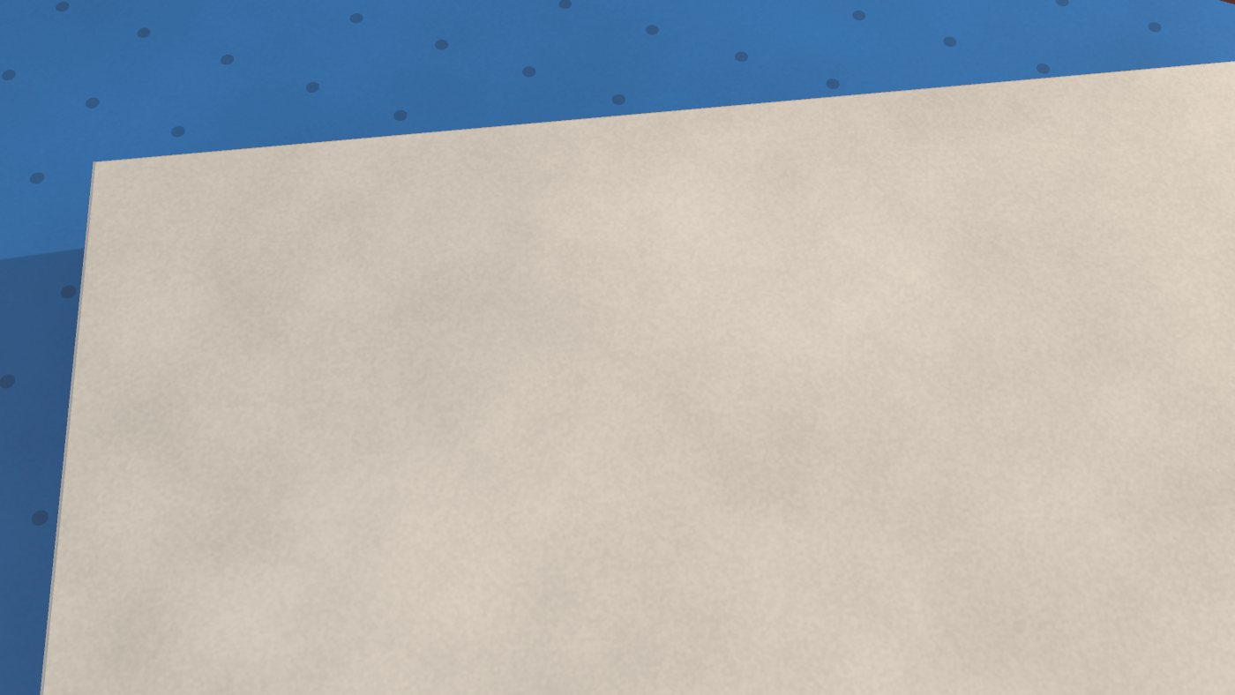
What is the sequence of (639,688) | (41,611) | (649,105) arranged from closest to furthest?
(639,688)
(41,611)
(649,105)

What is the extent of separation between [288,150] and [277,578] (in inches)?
2.93

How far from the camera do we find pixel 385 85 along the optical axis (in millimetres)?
242

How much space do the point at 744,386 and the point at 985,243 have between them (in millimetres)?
48

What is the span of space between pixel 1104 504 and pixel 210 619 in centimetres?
12.9

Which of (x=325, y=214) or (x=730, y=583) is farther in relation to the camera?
(x=325, y=214)

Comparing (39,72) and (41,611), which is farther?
(39,72)

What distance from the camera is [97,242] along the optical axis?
19.5 cm

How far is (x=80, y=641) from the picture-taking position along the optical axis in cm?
16.6

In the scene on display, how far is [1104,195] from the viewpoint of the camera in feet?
0.660

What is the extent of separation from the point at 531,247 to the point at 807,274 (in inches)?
1.76

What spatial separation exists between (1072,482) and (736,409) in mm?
50

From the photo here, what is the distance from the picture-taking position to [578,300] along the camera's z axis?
0.627 ft

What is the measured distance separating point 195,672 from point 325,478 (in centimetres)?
3.2

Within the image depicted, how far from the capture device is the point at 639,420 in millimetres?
182

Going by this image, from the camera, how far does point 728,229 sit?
0.197 m

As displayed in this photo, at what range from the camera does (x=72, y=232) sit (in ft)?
0.741

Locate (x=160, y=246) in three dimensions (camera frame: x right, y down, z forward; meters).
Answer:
(-0.074, -0.016, 0.195)

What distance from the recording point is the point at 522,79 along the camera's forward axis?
243 millimetres

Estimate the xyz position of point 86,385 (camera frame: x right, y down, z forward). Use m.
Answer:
(-0.081, 0.006, 0.184)

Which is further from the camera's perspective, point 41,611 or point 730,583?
point 41,611

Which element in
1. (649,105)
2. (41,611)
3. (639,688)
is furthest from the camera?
(649,105)

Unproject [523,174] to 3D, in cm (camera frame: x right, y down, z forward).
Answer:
(-1.6, -2.9, 20.2)
